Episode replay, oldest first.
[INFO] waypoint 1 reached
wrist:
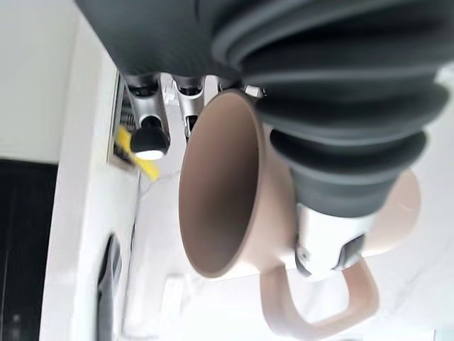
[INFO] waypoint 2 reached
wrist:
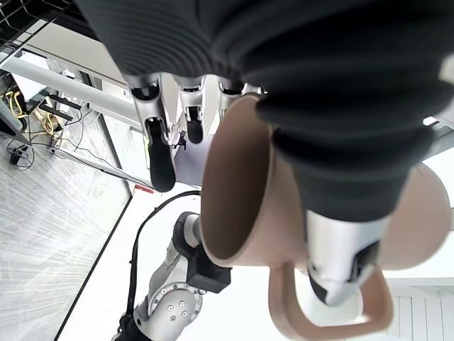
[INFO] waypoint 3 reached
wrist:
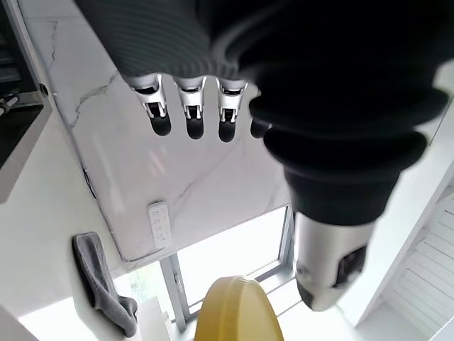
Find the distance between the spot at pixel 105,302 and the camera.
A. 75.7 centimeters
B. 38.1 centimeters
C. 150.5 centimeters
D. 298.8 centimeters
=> B
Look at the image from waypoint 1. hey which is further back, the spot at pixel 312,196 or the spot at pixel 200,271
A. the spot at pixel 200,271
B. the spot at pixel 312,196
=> A
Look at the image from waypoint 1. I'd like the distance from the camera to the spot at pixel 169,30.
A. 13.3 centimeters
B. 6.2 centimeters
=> B
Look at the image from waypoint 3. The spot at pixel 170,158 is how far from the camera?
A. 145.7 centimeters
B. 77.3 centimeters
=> B
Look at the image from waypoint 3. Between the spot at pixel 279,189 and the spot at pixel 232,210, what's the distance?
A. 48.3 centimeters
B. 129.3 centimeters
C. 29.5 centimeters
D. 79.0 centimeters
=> C
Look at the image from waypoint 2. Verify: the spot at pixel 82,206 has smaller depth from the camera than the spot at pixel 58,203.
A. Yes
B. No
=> B
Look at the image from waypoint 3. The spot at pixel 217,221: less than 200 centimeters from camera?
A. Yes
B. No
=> A
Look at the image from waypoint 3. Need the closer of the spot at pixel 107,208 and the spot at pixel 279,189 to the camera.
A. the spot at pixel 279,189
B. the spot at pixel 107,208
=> B
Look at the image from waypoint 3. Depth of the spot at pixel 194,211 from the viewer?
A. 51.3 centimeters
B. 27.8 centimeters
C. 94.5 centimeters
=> C
